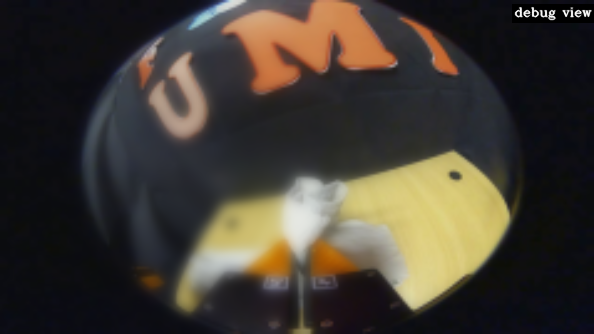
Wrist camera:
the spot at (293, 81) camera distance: 284 mm
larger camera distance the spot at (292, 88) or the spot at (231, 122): the spot at (231, 122)
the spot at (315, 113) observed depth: 332 mm
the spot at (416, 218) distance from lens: 230 mm
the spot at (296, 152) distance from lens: 401 mm
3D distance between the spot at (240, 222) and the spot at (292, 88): 458 mm
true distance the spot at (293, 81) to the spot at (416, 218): 441 mm
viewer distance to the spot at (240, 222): 427 mm
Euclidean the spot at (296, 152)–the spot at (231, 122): 205 mm
